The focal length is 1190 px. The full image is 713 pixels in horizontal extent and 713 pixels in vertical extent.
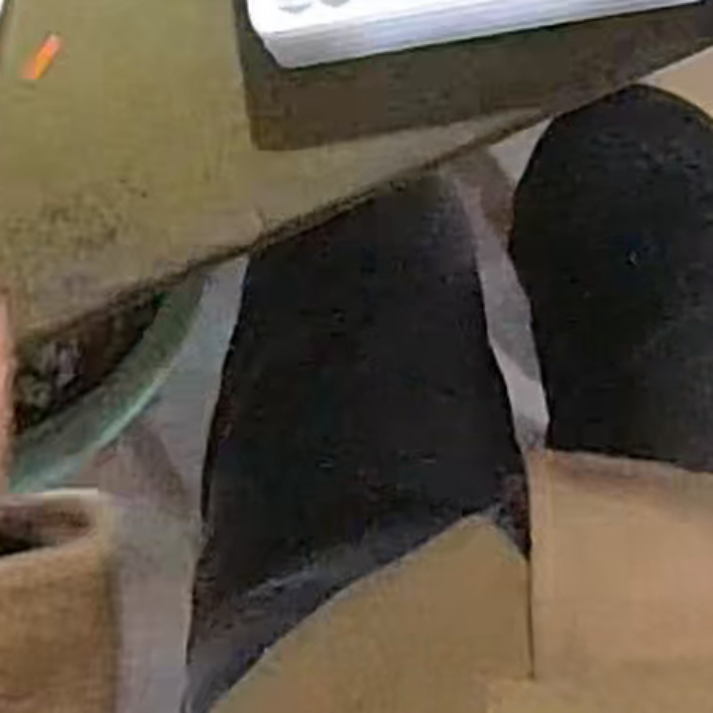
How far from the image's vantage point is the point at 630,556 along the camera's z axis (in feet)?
1.31

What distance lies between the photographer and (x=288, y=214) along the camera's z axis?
0.35m

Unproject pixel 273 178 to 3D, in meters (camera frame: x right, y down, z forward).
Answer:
(-0.024, -0.052, 0.348)

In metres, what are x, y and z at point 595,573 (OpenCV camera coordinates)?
(0.077, 0.068, 0.389)

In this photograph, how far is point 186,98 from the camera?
353mm

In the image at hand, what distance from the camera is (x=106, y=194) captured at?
0.35 meters

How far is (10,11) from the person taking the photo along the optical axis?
13.77 inches

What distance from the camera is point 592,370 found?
0.58 metres

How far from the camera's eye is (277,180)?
0.35m

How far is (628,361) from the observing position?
0.57m

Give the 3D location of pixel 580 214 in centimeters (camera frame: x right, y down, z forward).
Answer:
(11.1, -7.0, 58.5)

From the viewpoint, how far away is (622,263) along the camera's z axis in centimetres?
57.2
